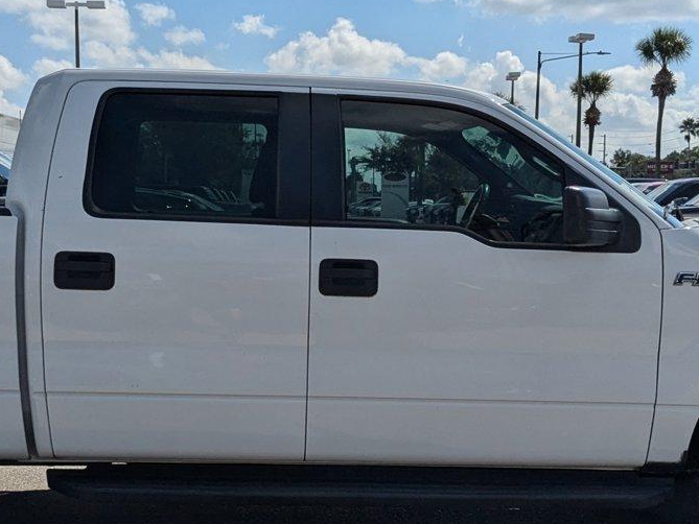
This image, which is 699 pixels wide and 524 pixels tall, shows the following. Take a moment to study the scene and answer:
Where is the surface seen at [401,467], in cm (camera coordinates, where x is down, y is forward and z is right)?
(81, 485, 20)

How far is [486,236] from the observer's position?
479cm

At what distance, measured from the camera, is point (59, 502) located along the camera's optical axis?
6.09 metres

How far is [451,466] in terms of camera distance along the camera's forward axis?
15.8ft

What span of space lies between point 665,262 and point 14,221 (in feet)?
8.18

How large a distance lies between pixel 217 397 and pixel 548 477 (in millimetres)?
1340

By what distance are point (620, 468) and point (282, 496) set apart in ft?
4.40

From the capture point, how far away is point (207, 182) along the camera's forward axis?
482 cm

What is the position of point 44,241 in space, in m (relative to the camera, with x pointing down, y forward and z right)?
(-0.08, 4.62, -1.16)

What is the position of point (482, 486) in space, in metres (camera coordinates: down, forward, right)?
(0.87, 4.75, 0.51)

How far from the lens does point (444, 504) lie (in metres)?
5.27

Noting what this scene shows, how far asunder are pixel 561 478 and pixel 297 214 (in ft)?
4.83

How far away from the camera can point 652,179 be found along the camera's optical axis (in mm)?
35765

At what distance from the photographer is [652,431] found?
484cm

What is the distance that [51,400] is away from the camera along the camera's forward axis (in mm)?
4660

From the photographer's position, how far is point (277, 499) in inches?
186

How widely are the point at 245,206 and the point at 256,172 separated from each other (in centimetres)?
14
